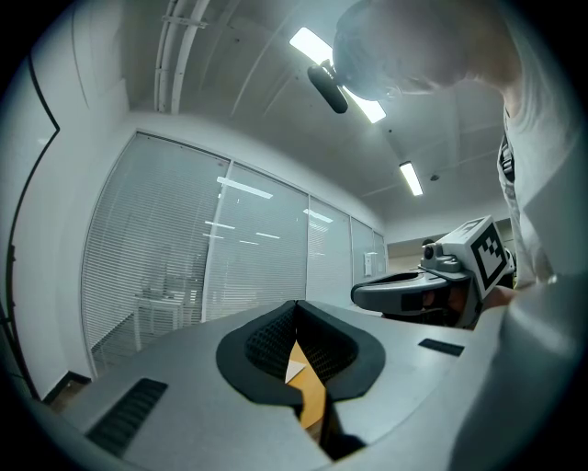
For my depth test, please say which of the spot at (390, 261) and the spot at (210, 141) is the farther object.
the spot at (390, 261)
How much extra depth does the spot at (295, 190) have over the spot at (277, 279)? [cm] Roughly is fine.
41 cm
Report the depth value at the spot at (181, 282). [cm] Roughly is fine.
89 cm
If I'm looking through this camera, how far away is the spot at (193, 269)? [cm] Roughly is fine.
98 cm
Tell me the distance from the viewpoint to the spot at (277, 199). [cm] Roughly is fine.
168 cm
